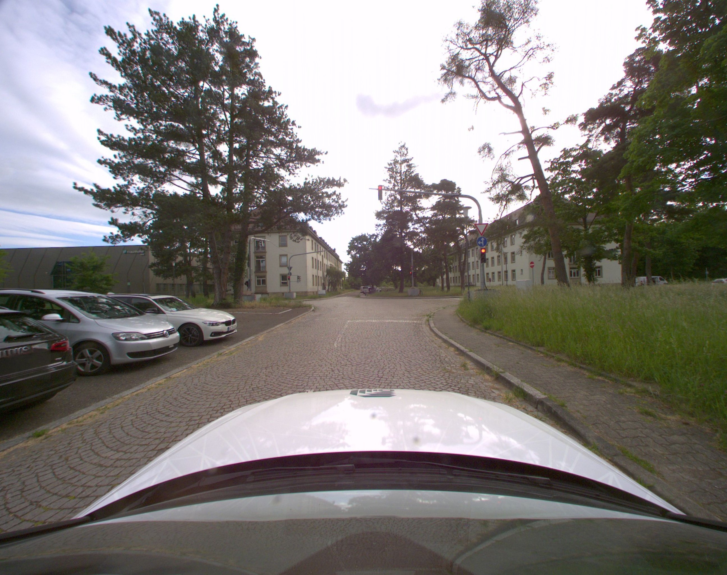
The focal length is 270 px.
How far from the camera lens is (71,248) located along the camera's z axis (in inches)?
1930

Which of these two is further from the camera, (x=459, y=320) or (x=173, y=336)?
(x=459, y=320)

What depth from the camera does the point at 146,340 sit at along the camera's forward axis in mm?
5555

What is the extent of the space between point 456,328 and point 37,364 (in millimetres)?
9346

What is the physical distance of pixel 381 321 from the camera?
1226cm

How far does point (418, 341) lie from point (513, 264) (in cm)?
5448

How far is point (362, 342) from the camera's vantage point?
7589mm

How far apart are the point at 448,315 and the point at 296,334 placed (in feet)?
24.9

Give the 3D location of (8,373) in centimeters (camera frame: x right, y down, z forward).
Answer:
(-405, 97, 306)

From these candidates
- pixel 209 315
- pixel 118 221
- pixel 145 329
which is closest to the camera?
pixel 145 329

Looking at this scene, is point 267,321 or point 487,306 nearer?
point 487,306

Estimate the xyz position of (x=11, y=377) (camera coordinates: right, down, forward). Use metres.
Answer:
(-4.10, 1.04, 3.13)

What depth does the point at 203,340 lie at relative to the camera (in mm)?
7675

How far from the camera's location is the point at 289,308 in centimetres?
2007

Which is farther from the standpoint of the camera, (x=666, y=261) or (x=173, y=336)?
(x=666, y=261)

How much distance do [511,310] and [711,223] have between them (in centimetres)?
1541

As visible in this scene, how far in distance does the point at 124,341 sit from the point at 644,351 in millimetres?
8944

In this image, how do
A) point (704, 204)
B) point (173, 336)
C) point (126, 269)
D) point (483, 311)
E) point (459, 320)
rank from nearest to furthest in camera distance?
point (173, 336) < point (483, 311) < point (459, 320) < point (704, 204) < point (126, 269)

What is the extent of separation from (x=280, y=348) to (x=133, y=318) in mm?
3226

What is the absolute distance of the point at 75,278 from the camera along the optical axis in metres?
36.0

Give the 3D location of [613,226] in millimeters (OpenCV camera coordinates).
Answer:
(20545, -4878, 22827)

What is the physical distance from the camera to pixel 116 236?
16941mm

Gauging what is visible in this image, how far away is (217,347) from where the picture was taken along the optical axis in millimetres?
7804
